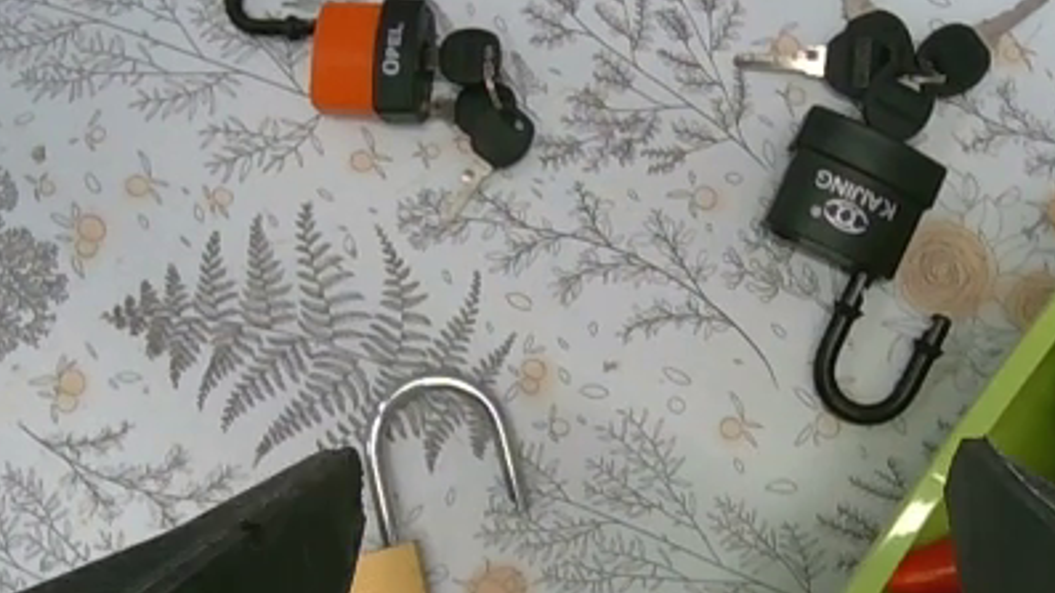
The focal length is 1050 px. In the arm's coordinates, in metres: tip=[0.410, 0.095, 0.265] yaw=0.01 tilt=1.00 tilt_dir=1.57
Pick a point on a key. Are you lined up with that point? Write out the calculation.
Key: at (958, 54)
Where the gripper would land if it went straight down: (656, 474)
Offset right in the image ≈ 0.118 m
Offset up in the image ≈ 0.162 m
Image right, in the arm's axes = (cos(yaw), sin(yaw)) = (cos(0.01), sin(0.01)) = (1.000, 0.010)
Image up, in the arm's axes = (-sin(yaw), cos(yaw)) = (-0.010, 1.000)
Move = offset right × image right + offset up × image up = 0.118 × (1.000, 0.010) + 0.162 × (-0.010, 1.000) = (0.116, 0.163) m
Target = tip + move = (0.410, 0.095) + (0.116, 0.163) = (0.526, 0.258) m
Length of the move = √(0.116² + 0.163²) = 0.200 m
Lined up (within 0.02 m)? 0.200 ≥ 0.02, so no
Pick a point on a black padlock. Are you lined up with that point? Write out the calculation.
Black padlock: at (857, 192)
Where the gripper would land if it went straight down: (656, 474)
Offset right in the image ≈ 0.073 m
Offset up in the image ≈ 0.101 m
Image right, in the arm's axes = (cos(yaw), sin(yaw)) = (cos(0.01), sin(0.01)) = (1.000, 0.010)
Image up, in the arm's axes = (-sin(yaw), cos(yaw)) = (-0.010, 1.000)
Move = offset right × image right + offset up × image up = 0.073 × (1.000, 0.010) + 0.101 × (-0.010, 1.000) = (0.072, 0.102) m
Target = tip + move = (0.410, 0.095) + (0.072, 0.102) = (0.482, 0.197) m
Length of the move = √(0.072² + 0.102²) = 0.125 m
Lined up (within 0.02 m)? 0.125 ≥ 0.02, so no
